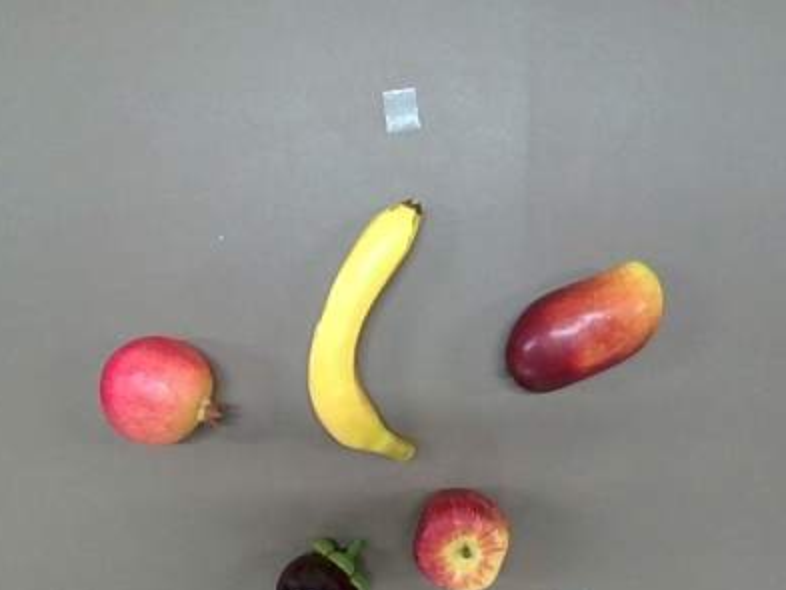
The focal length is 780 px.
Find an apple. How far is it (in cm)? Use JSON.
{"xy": [465, 541], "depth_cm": 53.5}
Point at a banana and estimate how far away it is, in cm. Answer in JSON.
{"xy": [355, 335], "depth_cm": 55.8}
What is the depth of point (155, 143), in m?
0.57
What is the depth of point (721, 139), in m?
0.56
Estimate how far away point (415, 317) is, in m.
0.58
